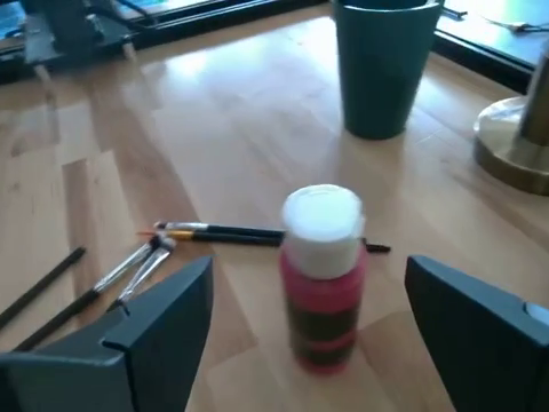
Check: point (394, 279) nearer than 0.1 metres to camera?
No.
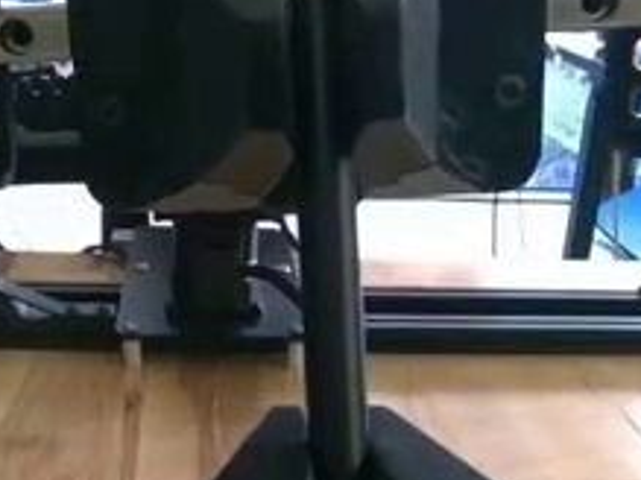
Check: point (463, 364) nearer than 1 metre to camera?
Yes.
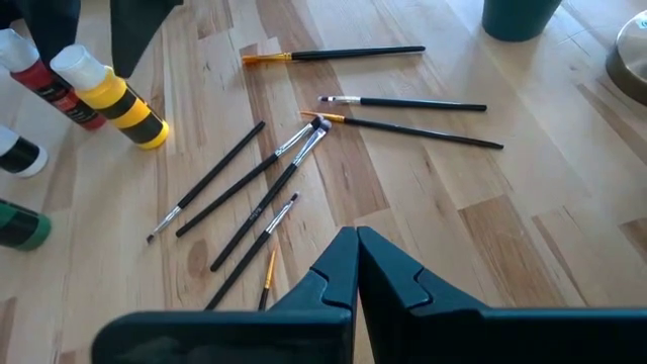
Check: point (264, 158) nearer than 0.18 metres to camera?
No.
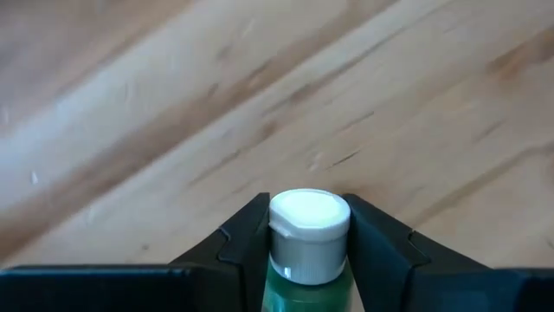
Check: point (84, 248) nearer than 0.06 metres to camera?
No.
